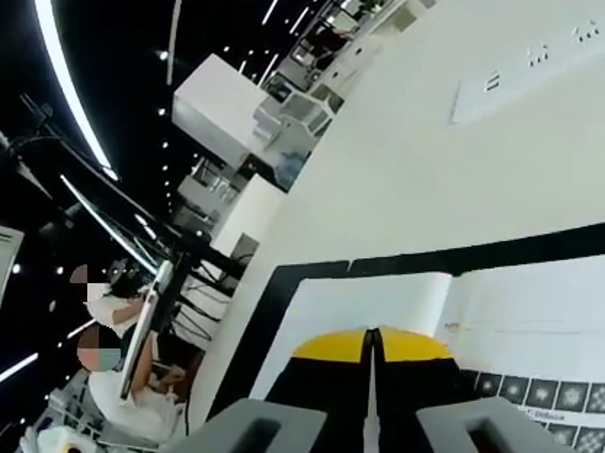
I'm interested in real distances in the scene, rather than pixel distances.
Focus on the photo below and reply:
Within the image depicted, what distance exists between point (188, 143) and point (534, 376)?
5383 millimetres

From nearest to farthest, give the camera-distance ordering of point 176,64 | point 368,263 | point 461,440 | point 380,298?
point 461,440 → point 380,298 → point 368,263 → point 176,64

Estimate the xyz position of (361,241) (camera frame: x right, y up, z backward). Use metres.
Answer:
(0.044, -0.012, -0.229)

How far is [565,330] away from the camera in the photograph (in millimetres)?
57

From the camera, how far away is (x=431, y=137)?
21.9cm

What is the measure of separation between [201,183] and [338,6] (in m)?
3.834

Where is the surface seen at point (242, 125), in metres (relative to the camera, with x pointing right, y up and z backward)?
(-0.906, 1.412, -4.187)

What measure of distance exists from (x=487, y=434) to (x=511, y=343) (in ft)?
0.121

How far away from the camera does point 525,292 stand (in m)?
0.075

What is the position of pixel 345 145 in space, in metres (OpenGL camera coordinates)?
(0.062, 0.120, -0.443)

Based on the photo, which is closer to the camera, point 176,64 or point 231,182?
point 176,64

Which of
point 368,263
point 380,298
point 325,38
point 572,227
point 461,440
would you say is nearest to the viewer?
point 461,440

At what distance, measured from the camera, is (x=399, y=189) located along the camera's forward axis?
22.0 cm

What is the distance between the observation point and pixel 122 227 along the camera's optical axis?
0.468 meters

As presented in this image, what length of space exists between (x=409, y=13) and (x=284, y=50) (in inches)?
126.42

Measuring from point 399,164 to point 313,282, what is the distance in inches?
4.85

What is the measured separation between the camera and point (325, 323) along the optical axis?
0.199 meters

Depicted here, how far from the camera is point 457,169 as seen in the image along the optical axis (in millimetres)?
166

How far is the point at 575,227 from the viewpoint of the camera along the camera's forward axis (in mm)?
78

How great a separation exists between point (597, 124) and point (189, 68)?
16.527 feet

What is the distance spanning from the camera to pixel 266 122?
370.2 centimetres

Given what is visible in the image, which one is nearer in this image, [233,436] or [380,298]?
[233,436]

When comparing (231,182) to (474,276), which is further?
(231,182)
